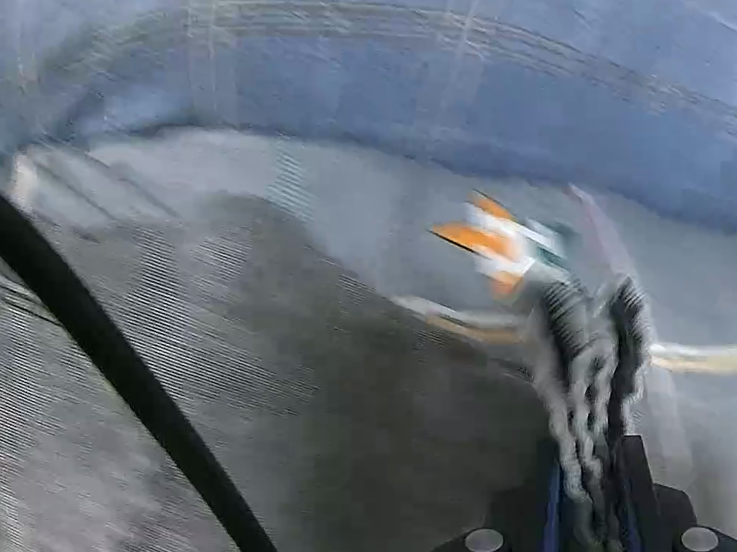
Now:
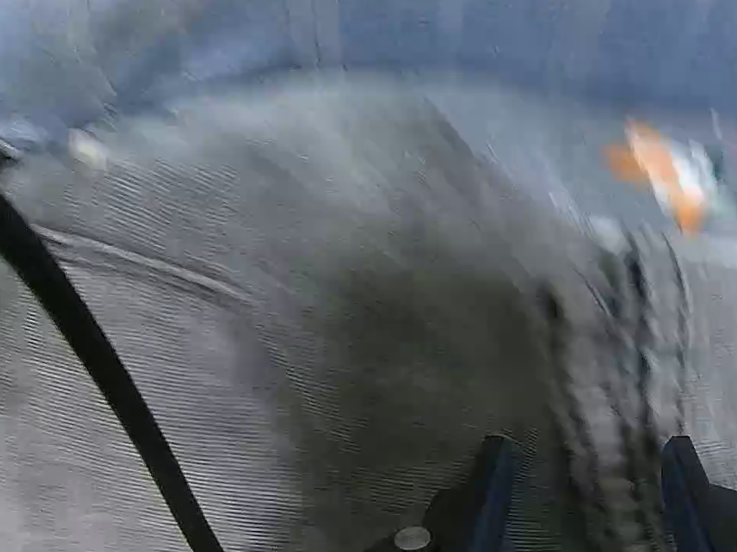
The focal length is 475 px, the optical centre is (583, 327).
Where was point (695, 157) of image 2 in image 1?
[538, 232]
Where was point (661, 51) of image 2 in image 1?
[522, 127]
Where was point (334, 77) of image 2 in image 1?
[227, 137]
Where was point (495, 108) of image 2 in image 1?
[355, 179]
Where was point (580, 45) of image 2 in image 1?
[444, 119]
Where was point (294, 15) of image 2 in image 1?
[198, 78]
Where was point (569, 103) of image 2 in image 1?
[429, 174]
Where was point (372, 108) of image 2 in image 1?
[249, 174]
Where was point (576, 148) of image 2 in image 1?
[420, 222]
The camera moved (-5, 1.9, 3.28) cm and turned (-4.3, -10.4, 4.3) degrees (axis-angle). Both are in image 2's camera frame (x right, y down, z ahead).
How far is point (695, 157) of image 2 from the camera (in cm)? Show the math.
Same point in image 1: (538, 232)
Lens distortion: too large to triangulate
Depth by eye ≈ 28.2 cm
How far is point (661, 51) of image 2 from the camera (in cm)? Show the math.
Same point in image 1: (522, 127)
Lens distortion: too large to triangulate
Depth by eye ≈ 27.2 cm
